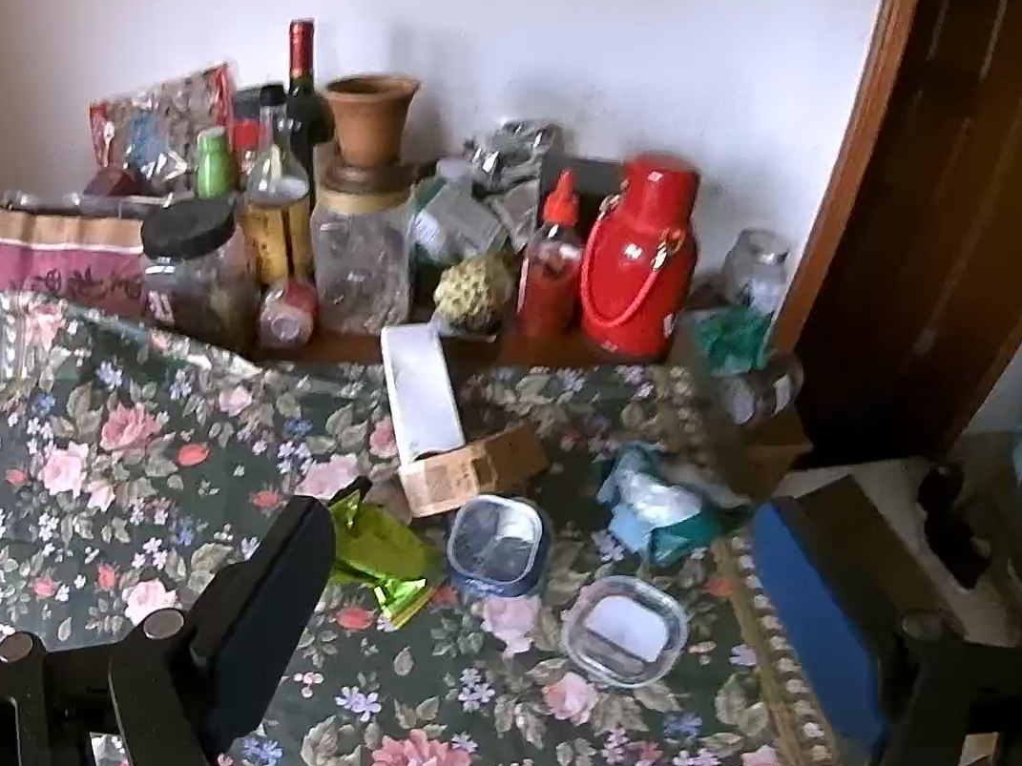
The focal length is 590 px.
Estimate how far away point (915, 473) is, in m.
1.431
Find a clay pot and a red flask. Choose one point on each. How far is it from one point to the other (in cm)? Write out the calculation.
Clay pot: at (369, 104), depth: about 43.9 cm
Red flask: at (639, 255), depth: about 50.5 cm
Gap in the image plane: about 25.6 cm
Depth gap = 50.5 - 43.9 = 6.6 cm
Total distance = sqrt(gap in the image plane^2 + depth gap^2) = sqrt(25.6^2 + 6.6^2) = 26.4 cm
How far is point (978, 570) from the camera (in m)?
1.104
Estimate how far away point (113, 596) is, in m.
0.307
